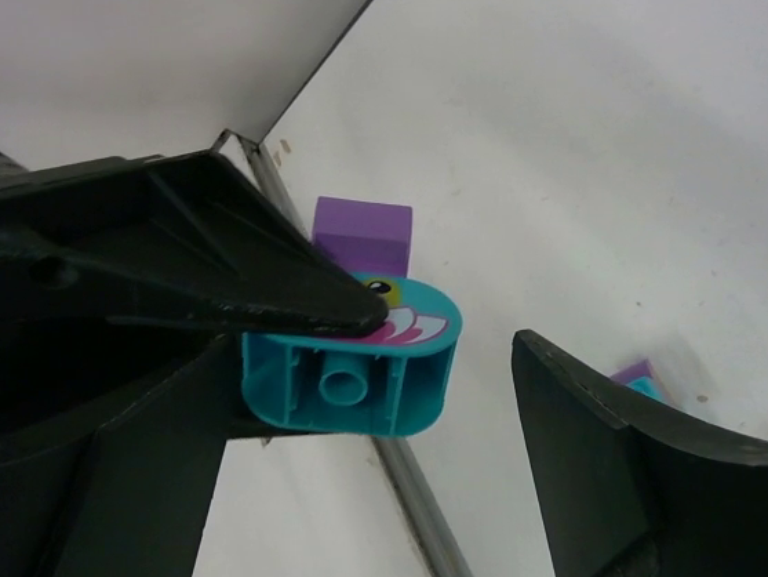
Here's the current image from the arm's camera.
**vertically in the picture, does the metal rail at (425,532) go down or up to reach the purple lego at (363,232)?
(A) down
(B) up**
(B) up

**Should a helper move the metal rail at (425,532) left or right, as seen here, to put it in line with the gripper?
(A) left
(B) right**
(A) left

**The purple lego at (363,232) is where the metal rail at (425,532) needs to go. Does it have to move closer to the camera or farther from the camera?
(A) farther
(B) closer**
(B) closer

